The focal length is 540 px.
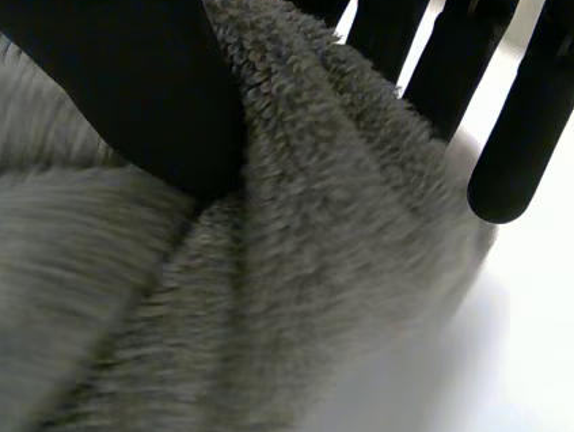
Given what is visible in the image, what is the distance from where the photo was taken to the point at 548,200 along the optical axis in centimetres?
30.3

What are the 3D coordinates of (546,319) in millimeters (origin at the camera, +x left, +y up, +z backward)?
(-111, -45, -221)

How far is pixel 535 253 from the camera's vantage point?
25.6 centimetres

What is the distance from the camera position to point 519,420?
0.588 ft

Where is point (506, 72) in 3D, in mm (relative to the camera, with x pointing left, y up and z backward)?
(-209, 136, -488)

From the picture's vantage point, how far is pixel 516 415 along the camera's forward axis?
0.591ft

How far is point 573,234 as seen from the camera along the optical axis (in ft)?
0.922

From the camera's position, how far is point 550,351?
8.15 inches

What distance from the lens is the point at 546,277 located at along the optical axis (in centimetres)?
24.2

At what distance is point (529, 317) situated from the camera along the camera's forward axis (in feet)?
0.717

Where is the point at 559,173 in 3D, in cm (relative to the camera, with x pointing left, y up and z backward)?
(-18.1, 2.8, -34.0)

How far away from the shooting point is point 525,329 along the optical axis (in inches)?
8.39
